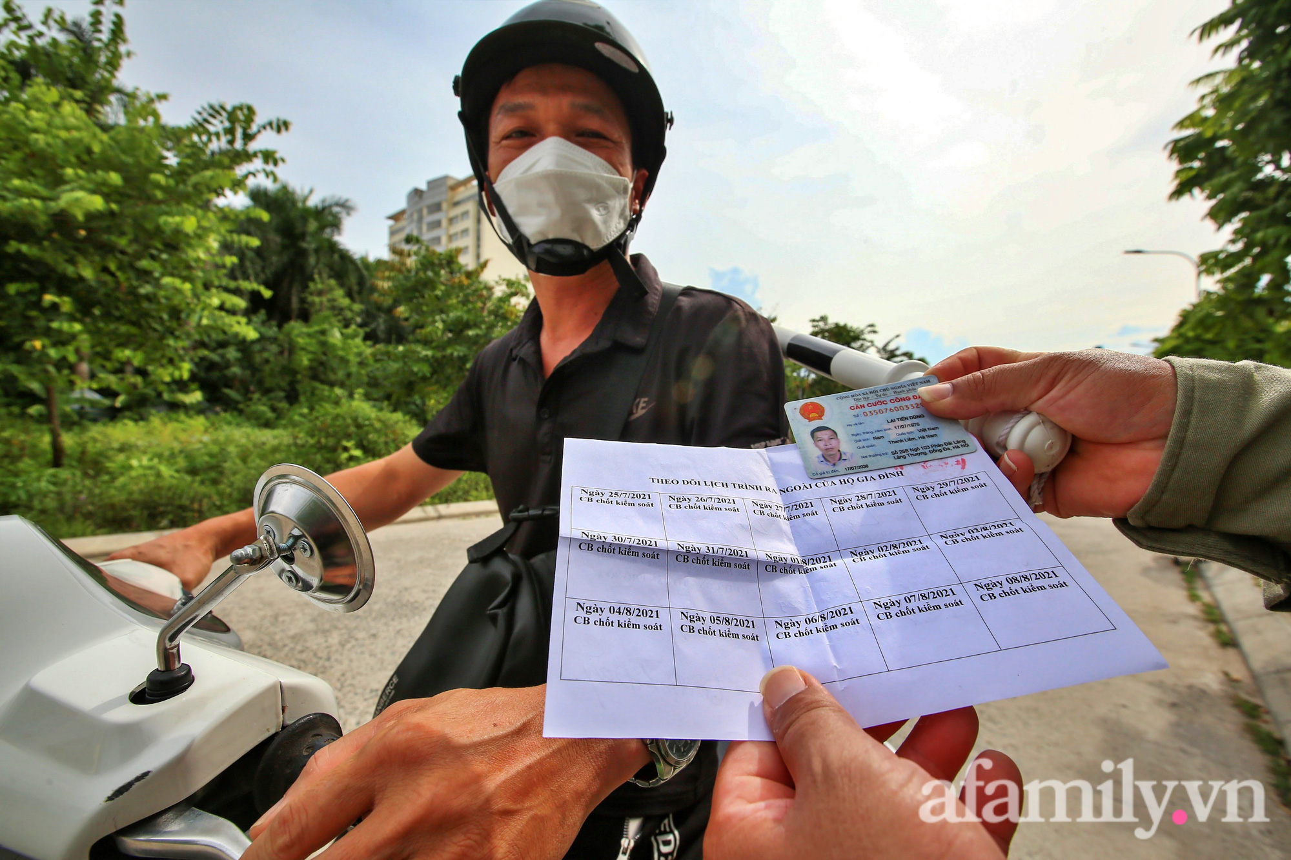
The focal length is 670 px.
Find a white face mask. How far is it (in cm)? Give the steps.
Position in the image: (564, 195)
Edge pixels: (497, 180), (630, 211)
Size in pixels = sqrt((630 - 497)^2 + (211 - 180)^2) = 137 px
Physical size ≈ 15.3 cm
Distance = focal length * physical size / size in pixels = 670 * 15.3 / 137 = 74.8 cm
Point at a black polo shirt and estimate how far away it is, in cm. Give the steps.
Position in the image: (667, 404)
Edge pixels: (417, 453), (776, 345)
Size in pixels = sqrt((776 - 417)^2 + (453 - 345)^2) = 375 px
Physical size ≈ 38.3 cm
Distance = focal length * physical size / size in pixels = 670 * 38.3 / 375 = 68.4 cm
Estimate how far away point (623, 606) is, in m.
0.407
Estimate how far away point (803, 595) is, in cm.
42.7
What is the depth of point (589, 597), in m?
0.405
